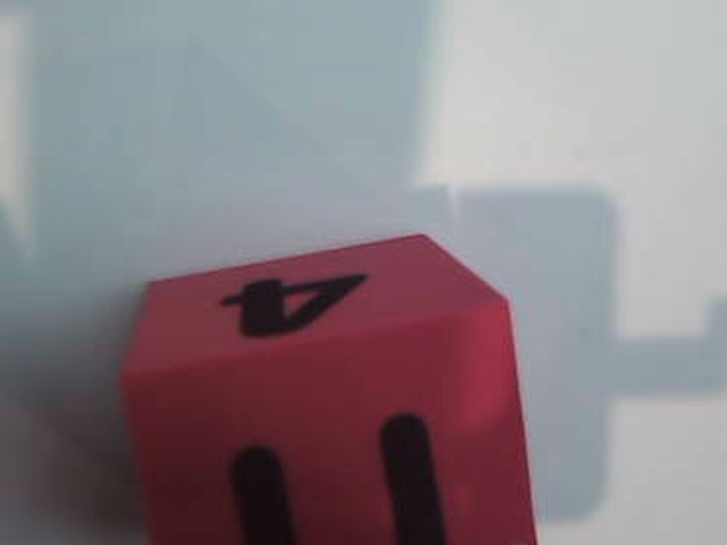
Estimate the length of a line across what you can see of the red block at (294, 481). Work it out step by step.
True size ≈ 5.0 cm
Opposite edges: (148, 507), (523, 441)
Size in the image = √((523 − 148)² + (507 − 441)²) = 381 px
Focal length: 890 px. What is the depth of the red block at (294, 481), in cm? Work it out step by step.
Distance from the camera = focal length × true size ÷ size in the image = 890 × 5.0 ÷ 381 = 11.7 cm
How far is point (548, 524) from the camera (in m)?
0.176
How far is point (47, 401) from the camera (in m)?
0.164
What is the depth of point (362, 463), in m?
0.116
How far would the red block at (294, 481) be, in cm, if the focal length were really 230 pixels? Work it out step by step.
Distance from the camera = focal length × true size ÷ size in the image = 230 × 5.0 ÷ 381 = 3.0 cm
